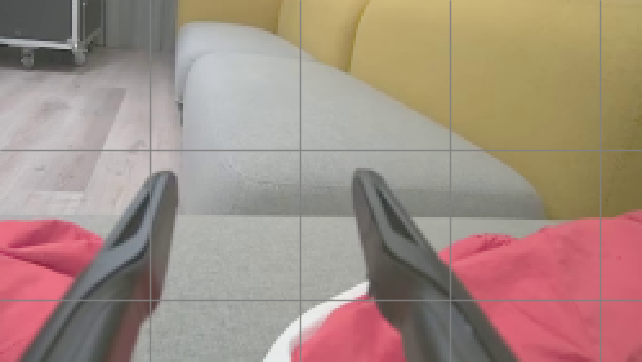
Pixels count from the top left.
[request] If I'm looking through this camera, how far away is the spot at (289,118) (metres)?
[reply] Around 0.807 metres.
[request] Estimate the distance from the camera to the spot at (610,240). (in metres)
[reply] That's 0.339 metres.
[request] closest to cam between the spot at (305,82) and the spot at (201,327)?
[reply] The spot at (201,327).
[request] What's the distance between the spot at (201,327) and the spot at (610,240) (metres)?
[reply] Around 0.286 metres, point to point.
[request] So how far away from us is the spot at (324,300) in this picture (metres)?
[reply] Around 0.326 metres.
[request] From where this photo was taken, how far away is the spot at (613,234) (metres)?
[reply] Around 0.345 metres.
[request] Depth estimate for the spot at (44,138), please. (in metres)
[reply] Roughly 1.393 metres.
